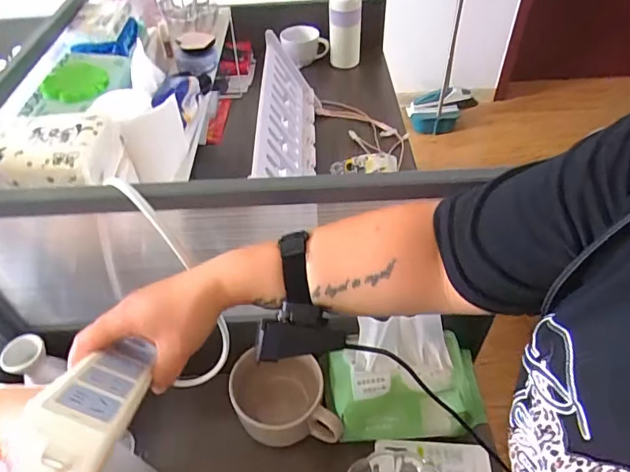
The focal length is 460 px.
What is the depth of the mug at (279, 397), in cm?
60.3
